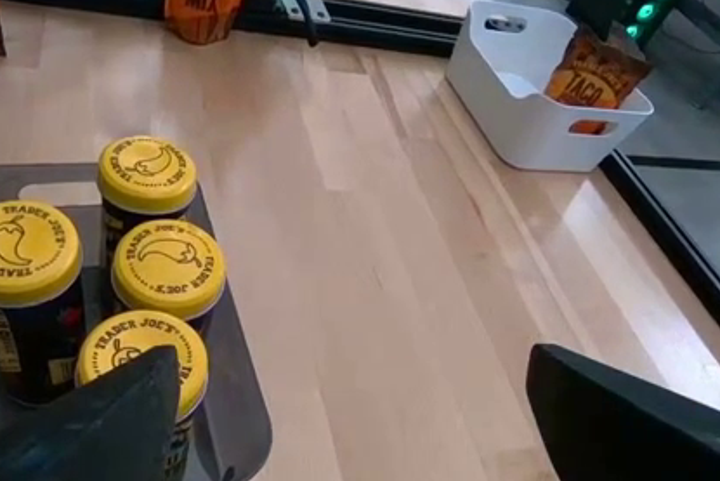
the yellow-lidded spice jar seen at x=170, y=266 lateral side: Left.
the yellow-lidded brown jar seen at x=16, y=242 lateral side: Left.
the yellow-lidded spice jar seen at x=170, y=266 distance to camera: 249mm.
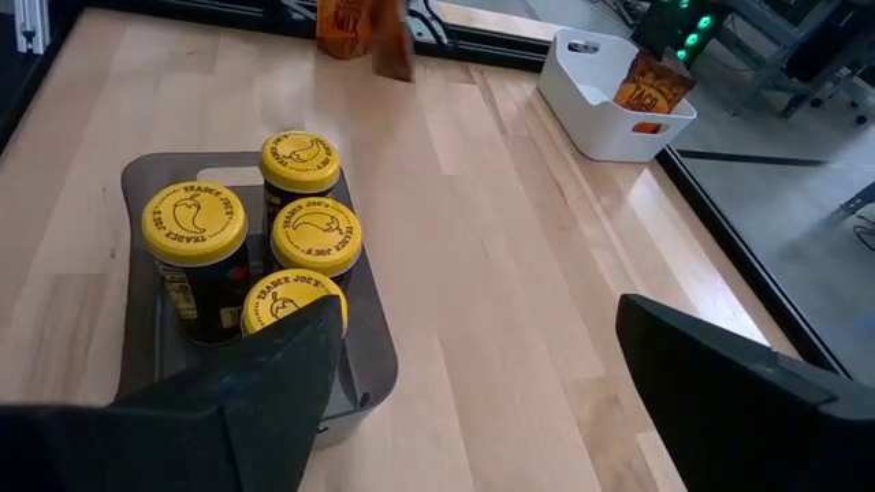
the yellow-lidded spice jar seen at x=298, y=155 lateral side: Left.
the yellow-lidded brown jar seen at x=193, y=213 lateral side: Left.
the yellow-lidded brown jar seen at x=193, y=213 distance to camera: 233mm.
